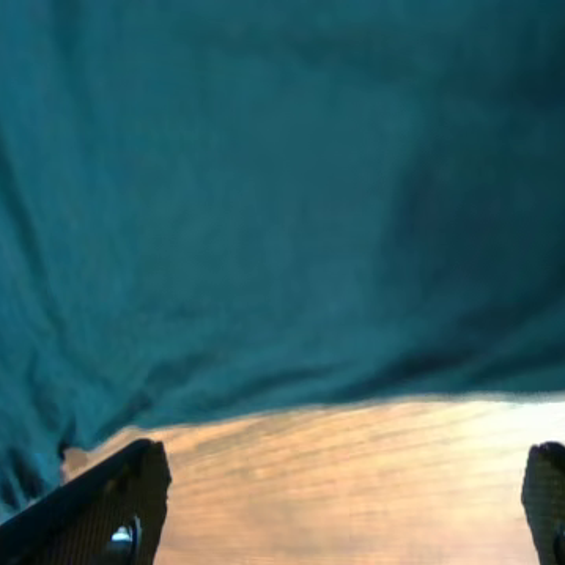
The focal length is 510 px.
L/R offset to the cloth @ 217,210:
Left: 1.9 inches
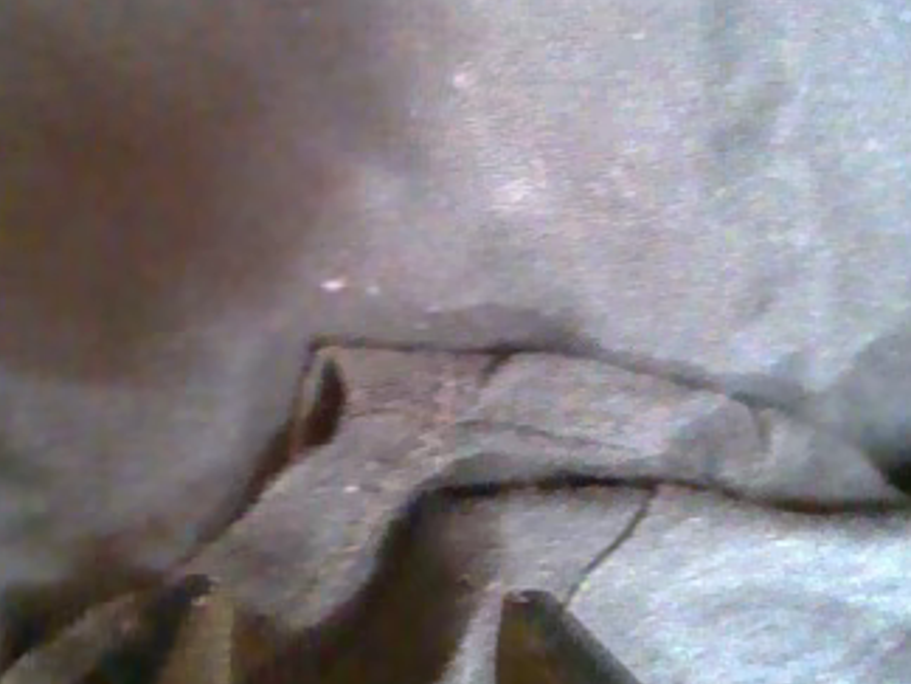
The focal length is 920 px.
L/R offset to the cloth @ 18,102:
Left: 1.7 inches
